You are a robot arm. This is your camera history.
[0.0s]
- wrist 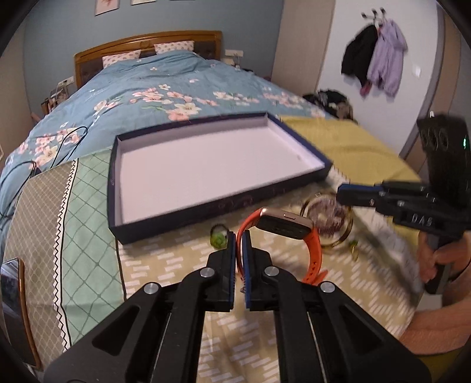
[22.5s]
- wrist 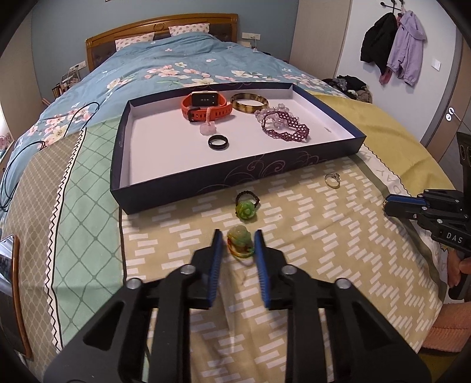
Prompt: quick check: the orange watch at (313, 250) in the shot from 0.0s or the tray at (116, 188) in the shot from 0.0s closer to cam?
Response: the orange watch

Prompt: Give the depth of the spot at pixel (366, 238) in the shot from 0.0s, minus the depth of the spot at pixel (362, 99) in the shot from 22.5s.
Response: -1.018 metres

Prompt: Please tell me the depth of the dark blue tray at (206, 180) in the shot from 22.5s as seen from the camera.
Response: 0.142 metres

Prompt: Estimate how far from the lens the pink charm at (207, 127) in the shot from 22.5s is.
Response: 0.206 metres

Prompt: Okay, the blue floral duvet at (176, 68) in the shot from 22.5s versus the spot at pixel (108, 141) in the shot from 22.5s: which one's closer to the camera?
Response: the spot at pixel (108, 141) in the shot from 22.5s

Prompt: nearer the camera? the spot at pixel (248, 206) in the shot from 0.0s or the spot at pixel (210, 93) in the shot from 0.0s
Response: the spot at pixel (248, 206) in the shot from 0.0s

